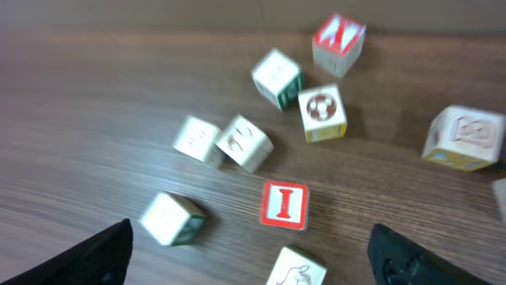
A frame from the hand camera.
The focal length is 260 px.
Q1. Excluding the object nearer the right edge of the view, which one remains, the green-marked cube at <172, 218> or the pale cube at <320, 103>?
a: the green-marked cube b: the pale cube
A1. a: the green-marked cube

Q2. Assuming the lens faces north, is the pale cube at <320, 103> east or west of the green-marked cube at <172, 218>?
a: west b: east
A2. b: east

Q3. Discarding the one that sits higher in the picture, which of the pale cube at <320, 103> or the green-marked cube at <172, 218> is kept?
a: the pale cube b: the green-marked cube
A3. b: the green-marked cube

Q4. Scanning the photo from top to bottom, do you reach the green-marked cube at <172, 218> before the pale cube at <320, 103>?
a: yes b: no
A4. b: no

